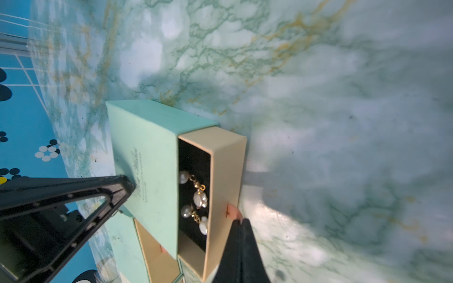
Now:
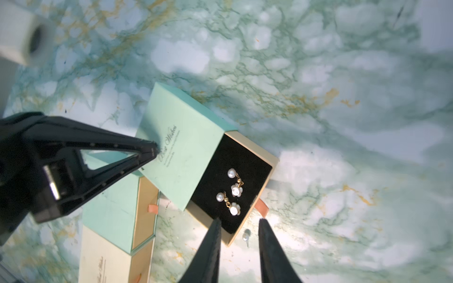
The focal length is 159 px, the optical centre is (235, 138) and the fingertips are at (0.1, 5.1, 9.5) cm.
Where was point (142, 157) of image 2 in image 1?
[114, 198]
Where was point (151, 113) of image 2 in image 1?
[116, 141]
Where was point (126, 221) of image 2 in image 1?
[141, 268]
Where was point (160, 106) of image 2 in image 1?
[118, 129]
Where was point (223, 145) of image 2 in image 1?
[191, 155]
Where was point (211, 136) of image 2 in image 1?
[166, 148]
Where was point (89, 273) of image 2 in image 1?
out of view
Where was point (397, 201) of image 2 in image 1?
out of view
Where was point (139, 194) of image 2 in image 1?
[140, 237]
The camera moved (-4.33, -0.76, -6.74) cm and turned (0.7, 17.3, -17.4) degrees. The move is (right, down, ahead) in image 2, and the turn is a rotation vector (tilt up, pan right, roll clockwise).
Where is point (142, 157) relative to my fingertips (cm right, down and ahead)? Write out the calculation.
In image 1: (114, 198)
Lens distortion: small
Corrected for the turn = (114, 198) rotated by (-0.7, -17.3, 17.4) degrees = (-10, 161)
Parallax in x = -10 - 142 = -152 px
Pixels from centre = -10 - 235 = -245 px
Depth = (focal length × move right - pixels from centre × move ahead) / parallax = (159 × (-4.33) - (-245) × (-6.74)) / (-152) = (-688.47 - 1651.3) / (-152) = -2339.77 / (-152) = 15.4 cm
Right of the camera = (x - centre x) × depth / focal length = (142 - 235) × 15.4 / 159 = -9.0 cm
Down from the camera = (y - centre y) × depth / focal length = (157 - 138) × 15.4 / 159 = 1.8 cm
Offset = (right, down, depth) - fingertips = (-9.0, 1.8, 15.4) - (0.1, 5.1, 9.5) = (-9.1, -3.3, 5.9) cm
Between the fingers? no
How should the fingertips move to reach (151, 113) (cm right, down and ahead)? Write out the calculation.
In image 1: (116, 141)
Lens distortion: small
Corrected for the turn = (116, 141) rotated by (-0.7, -17.3, 17.4) degrees = (23, 87)
Parallax in x = 23 - 151 = -128 px
Pixels from centre = 23 - 235 = -212 px
Depth = (focal length × move right - pixels from centre × move ahead) / parallax = (159 × (-4.33) - (-212) × (-6.74)) / (-128) = (-688.47 - 1428.88) / (-128) = -2117.35 / (-128) = 16.5 cm
Right of the camera = (x - centre x) × depth / focal length = (151 - 235) × 16.5 / 159 = -8.7 cm
Down from the camera = (y - centre y) × depth / focal length = (113 - 138) × 16.5 / 159 = -2.6 cm
Offset = (right, down, depth) - fingertips = (-8.7, -2.6, 16.5) - (0.1, 5.1, 9.5) = (-8.8, -7.7, 7.0) cm
Between the fingers? no
